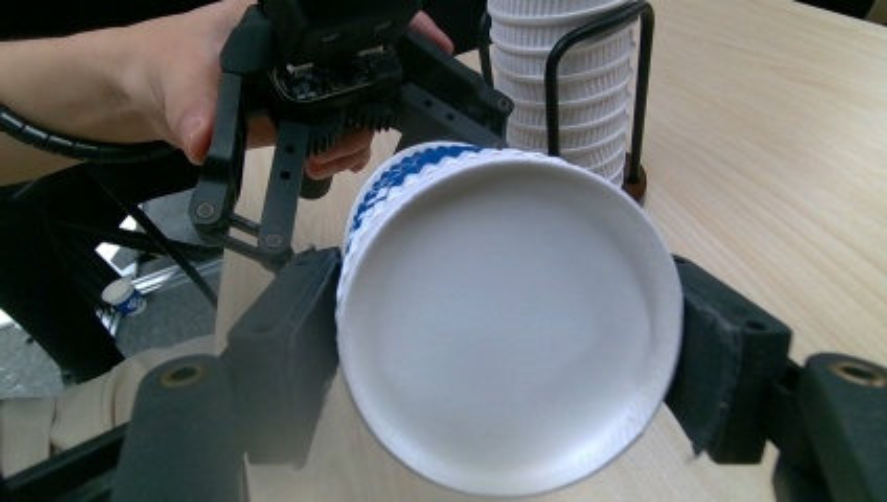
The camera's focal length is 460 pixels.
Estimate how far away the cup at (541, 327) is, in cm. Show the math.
Physical size ≈ 5.8 cm
Endpoints: (338, 304), (679, 343)
Size in the image = sqrt((679 - 338)^2 + (343 - 304)^2) = 343 px
Depth = focal length * physical size / size in the image = 460 * 5.8 / 343 = 7.8 cm
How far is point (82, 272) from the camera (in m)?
1.300
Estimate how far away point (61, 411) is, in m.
0.363
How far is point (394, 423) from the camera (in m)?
0.076
